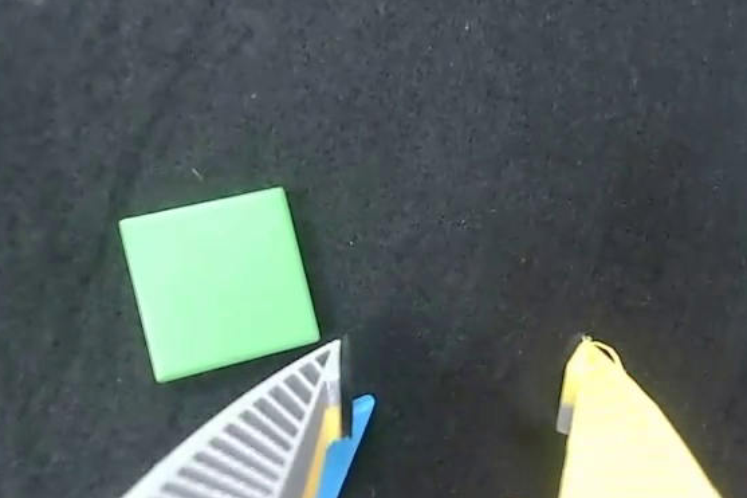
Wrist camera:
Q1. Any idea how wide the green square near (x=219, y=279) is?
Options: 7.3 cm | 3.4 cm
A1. 3.4 cm

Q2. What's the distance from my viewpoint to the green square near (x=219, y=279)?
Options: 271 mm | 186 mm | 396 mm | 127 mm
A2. 127 mm

